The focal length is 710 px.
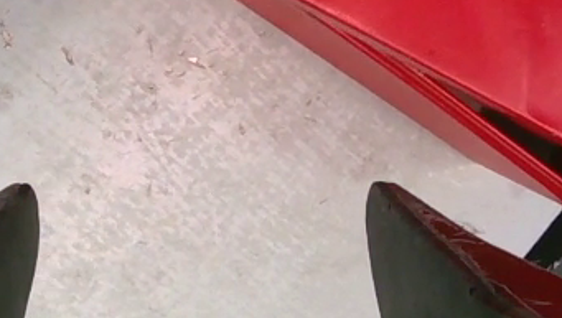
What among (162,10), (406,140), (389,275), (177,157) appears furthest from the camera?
(406,140)

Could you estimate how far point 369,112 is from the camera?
0.256 meters

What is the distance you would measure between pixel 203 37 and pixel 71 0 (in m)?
0.042

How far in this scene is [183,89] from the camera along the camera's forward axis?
21.5 cm

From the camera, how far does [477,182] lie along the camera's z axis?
297 millimetres

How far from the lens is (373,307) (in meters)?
0.294

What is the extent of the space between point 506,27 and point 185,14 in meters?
0.090

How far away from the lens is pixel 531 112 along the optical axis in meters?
0.177

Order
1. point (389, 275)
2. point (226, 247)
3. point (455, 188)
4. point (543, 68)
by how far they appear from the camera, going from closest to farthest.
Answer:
1. point (389, 275)
2. point (543, 68)
3. point (226, 247)
4. point (455, 188)

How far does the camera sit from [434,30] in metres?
0.157

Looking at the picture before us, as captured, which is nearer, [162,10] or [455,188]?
[162,10]

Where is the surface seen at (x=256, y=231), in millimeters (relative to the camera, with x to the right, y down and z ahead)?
(-9, 25, 250)

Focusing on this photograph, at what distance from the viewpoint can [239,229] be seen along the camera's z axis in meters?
0.246

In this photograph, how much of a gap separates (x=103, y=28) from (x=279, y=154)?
77mm

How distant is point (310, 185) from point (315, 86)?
1.44 inches

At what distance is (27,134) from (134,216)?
0.148ft

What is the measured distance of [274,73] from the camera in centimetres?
23.0

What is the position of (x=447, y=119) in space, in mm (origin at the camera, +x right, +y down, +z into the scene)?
(49, -12, 218)

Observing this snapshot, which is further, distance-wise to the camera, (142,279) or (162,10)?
(142,279)

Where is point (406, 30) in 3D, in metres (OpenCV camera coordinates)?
(0.027, -0.028, 0.154)

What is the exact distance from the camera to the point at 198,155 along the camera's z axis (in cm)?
22.7

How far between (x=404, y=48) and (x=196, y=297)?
5.09 inches
